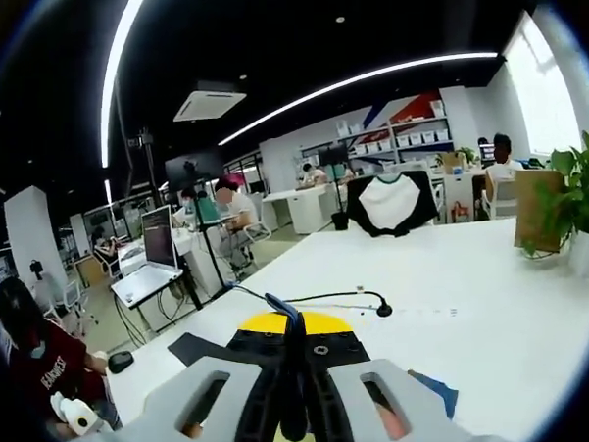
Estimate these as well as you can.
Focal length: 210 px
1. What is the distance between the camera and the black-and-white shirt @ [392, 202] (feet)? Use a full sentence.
The range from the camera to the black-and-white shirt @ [392, 202] is 3.1 feet.
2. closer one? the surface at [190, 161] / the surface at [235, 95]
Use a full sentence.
Depth-wise, of the surface at [190, 161] and the surface at [235, 95], the nearer is the surface at [190, 161].
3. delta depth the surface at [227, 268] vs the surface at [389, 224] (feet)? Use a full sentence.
Seen from the camera, the surface at [227, 268] lies further off than the surface at [389, 224] by about 4.4 feet.
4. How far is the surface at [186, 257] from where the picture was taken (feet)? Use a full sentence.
The distance from the camera to the surface at [186, 257] is 6.7 feet.
